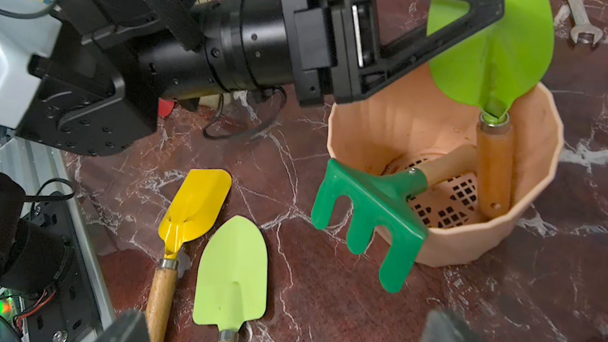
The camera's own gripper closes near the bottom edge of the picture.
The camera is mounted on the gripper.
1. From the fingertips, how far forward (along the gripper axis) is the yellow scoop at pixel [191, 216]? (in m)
Approximately 0.232 m
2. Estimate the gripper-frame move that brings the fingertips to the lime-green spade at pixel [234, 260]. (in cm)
Left by 5.1 cm; down by 18.3 cm; forward by 19.8 cm
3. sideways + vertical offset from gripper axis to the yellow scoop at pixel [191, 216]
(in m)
Left by 0.099 m; down by 0.161 m
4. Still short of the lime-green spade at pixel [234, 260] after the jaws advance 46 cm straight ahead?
Nope
